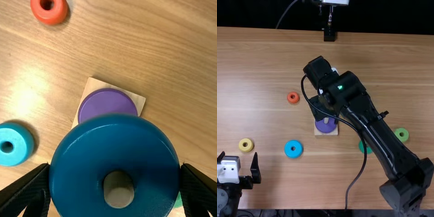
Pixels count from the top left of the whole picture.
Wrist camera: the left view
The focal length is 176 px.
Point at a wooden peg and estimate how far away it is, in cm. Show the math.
Location: (118, 195)
Edges: (103, 190), (133, 188)
Span in the image = √((133 - 103)² + (190 - 188)²) = 30 px
Physical span ≈ 1.3 cm
Depth = focal length · physical span / span in the image = 176 · 1.3 / 30 = 7.6 cm
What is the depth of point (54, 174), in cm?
8.2
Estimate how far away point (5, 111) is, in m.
0.250
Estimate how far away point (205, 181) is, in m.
0.069
